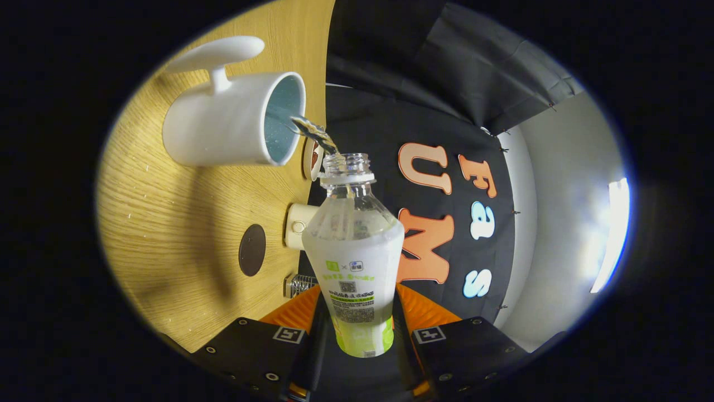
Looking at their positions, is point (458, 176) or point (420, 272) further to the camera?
point (458, 176)

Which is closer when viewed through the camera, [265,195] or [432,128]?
[265,195]

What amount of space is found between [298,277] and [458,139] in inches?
47.15

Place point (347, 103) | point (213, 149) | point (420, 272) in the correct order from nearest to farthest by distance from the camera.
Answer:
point (213, 149) < point (420, 272) < point (347, 103)

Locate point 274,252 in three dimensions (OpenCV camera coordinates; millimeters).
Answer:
(-187, 108, 350)

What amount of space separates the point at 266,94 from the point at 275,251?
0.375 meters

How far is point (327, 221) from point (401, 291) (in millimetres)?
84

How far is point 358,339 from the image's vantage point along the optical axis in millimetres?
106

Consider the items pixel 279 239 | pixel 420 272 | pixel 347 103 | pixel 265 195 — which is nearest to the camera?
pixel 265 195

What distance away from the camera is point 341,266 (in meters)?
0.084

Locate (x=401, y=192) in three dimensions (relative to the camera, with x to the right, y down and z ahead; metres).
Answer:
(0.171, -0.078, 0.771)

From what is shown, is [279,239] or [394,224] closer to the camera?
[394,224]

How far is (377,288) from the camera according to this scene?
0.305 ft

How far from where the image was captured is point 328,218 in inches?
3.54

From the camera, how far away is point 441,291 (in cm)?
71.2

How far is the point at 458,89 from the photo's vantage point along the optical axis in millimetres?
781

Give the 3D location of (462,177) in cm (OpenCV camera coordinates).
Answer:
(56.0, -19.7, 89.6)

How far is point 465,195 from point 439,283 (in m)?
0.538

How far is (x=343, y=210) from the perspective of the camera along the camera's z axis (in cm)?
9.1

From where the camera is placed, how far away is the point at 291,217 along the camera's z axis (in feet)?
1.305

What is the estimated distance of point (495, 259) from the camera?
85.1 cm

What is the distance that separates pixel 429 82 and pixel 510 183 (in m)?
1.040

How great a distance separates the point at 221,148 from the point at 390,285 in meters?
0.124
